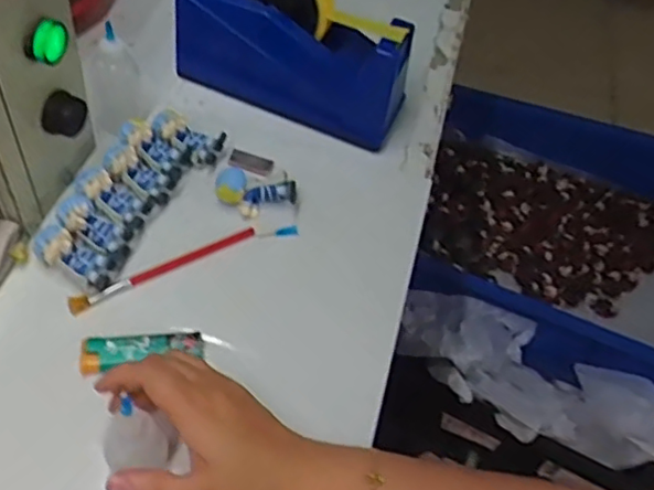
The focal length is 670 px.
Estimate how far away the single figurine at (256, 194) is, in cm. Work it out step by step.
Edge pixels: (214, 188), (297, 200)
Physical size ≈ 6.5 cm
Apparent size = √((297 - 214)² + (200 - 188)²) = 84 px
Distance from the camera = focal length × physical size / apparent size = 670 × 6.5 / 84 = 51.8 cm
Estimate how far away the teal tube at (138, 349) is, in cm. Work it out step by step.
Edge pixels: (79, 358), (203, 338)
Physical size ≈ 8.2 cm
Apparent size = √((203 - 79)² + (358 - 338)²) = 126 px
Distance from the camera = focal length × physical size / apparent size = 670 × 8.2 / 126 = 43.6 cm
